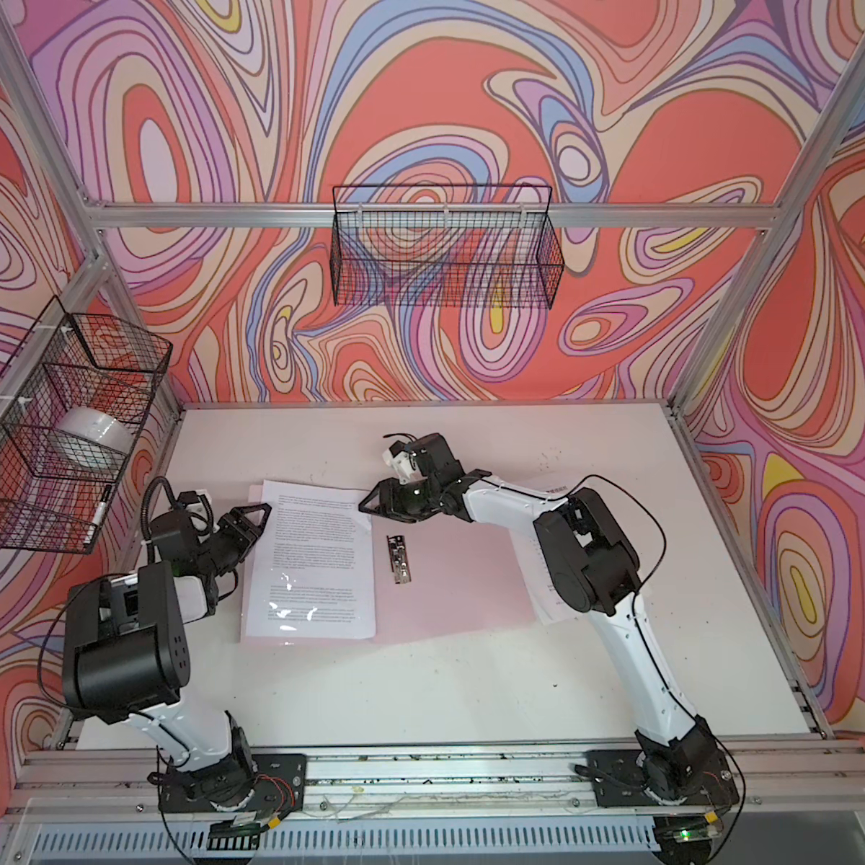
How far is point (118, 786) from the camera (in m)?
0.755
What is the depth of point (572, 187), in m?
0.924
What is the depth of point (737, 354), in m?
1.080
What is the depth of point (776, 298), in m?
0.985
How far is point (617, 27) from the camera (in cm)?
76.2
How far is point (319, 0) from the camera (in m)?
0.737
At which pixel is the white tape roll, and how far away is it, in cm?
(94, 437), 74.4 cm
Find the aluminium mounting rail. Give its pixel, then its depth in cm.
(52, 783), 75.5 cm
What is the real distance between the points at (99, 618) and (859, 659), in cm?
100.8
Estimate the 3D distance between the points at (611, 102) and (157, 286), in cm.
86.5
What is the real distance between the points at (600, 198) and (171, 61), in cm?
72.0
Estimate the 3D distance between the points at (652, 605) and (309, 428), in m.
0.809
